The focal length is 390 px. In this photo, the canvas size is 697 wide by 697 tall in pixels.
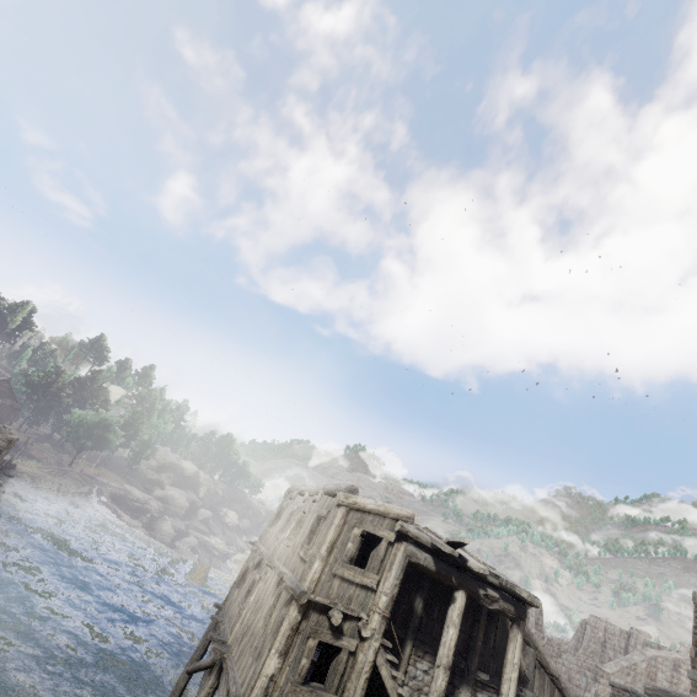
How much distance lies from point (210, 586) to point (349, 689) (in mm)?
39602

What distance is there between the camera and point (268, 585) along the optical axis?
1291 centimetres

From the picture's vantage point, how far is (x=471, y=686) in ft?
41.4

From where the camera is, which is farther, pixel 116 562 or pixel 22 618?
pixel 116 562

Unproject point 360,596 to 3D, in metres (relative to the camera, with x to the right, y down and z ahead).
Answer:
(0.36, 6.94, 10.73)

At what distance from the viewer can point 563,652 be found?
34.8 m

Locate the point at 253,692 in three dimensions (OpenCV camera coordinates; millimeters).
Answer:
(-2222, 8198, 9182)

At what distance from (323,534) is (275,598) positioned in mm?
2442

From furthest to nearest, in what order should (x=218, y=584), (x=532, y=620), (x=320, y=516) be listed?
(x=218, y=584)
(x=532, y=620)
(x=320, y=516)

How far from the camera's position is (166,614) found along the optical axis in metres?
28.9

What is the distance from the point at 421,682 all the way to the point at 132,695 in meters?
13.8

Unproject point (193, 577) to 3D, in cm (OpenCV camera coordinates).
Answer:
(-1661, 2493, 4221)

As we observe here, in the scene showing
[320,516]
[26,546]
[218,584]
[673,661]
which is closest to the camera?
[320,516]

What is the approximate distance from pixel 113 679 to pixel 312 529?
47.9 feet

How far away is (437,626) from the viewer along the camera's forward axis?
42.6ft

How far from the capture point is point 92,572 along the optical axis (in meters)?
30.4

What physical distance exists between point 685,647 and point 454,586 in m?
40.3

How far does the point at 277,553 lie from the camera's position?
47.2 feet

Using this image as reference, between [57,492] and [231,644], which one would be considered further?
[57,492]

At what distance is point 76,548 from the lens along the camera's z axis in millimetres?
34125

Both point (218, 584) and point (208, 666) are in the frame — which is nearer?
point (208, 666)

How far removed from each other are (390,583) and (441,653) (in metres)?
2.41

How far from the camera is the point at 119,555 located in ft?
127
